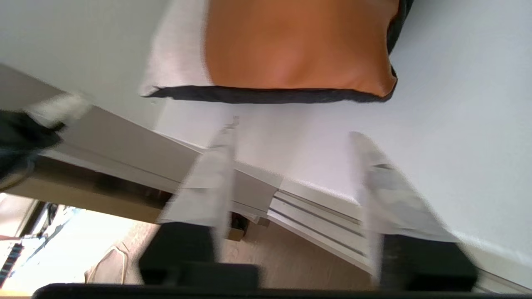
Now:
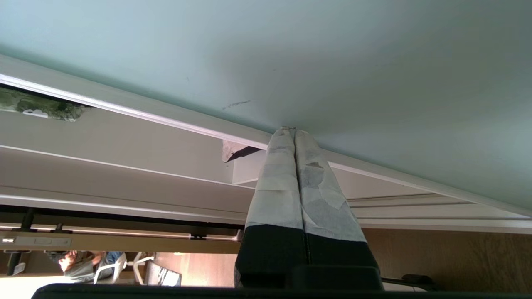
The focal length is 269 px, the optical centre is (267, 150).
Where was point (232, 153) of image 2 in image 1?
[159, 88]
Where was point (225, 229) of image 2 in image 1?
[133, 182]
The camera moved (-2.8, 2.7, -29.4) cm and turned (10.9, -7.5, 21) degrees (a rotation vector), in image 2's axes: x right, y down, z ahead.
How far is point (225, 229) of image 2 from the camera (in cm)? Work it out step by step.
In image 1: (133, 182)
Lens distortion: small
Corrected for the turn = (133, 182) rotated by (-10.9, 7.5, -21) degrees = (197, 272)
Disparity in y = 272 - 229 = 43 px
Pixels from centre = 272 - 150 = 122 px
Depth = (focal length · move down - pixels from centre · move ahead) / disparity = (269 · 2.7 - 122 · (-29.4)) / 43 = (726.3 - (-3586.8)) / 43 = 4313.1 / 43 = 100.3 cm
